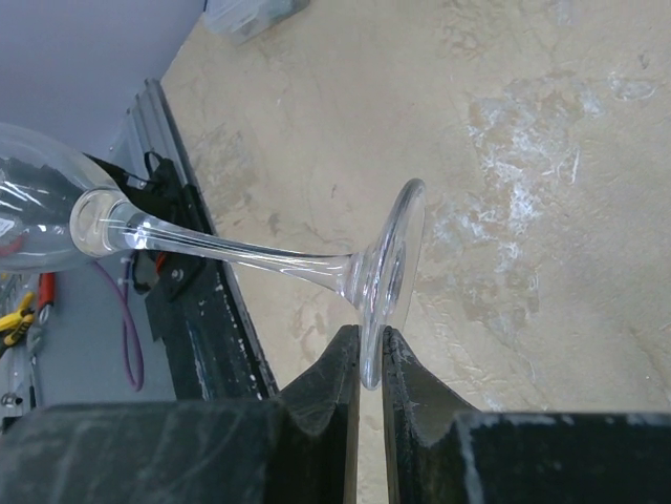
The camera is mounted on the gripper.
Operator: what is distance of pixel 590,408 to the camera
I need it in cm.
Robot: Approx. 22.2 cm
Operator: Estimate the camera's range to pixel 578,186. I need it in cm.
Robot: Approx. 25.2 cm
Operator: How far is pixel 646,142 from where the picture was taken? I need it in cm.
Robot: Approx. 23.1 cm
Operator: How far apart, point to point, are pixel 253,128 and pixel 578,186? I need it in cm.
Robot: Approx. 35.1 cm
Operator: How far does the camera sit from pixel 647,148? I need it in cm.
Robot: Approx. 23.0 cm
Operator: Compare the depth of pixel 133,268 and pixel 331,153; which is closer to the camera?
Robot: Pixel 331,153
Operator: I'd like the distance from the camera to pixel 253,128. I need it in cm.
Robot: Approx. 50.2 cm
